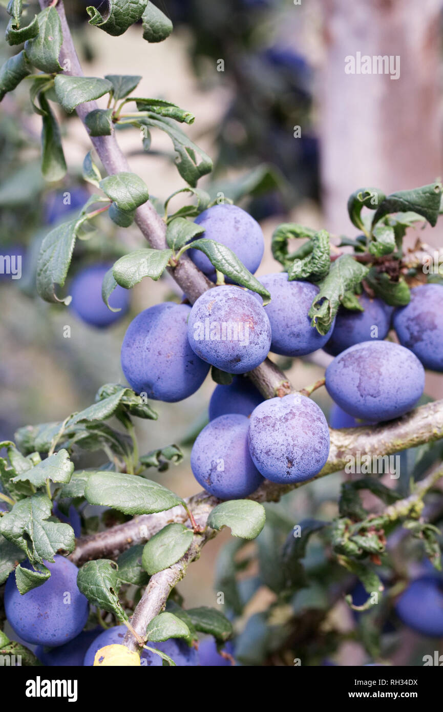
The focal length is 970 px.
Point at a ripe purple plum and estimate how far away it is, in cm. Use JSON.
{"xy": [162, 354], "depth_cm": 32.1}
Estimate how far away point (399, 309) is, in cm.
35.8
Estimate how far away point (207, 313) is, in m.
0.299
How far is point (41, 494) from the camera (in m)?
0.311
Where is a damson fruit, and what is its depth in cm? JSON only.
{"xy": [375, 380], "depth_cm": 32.0}
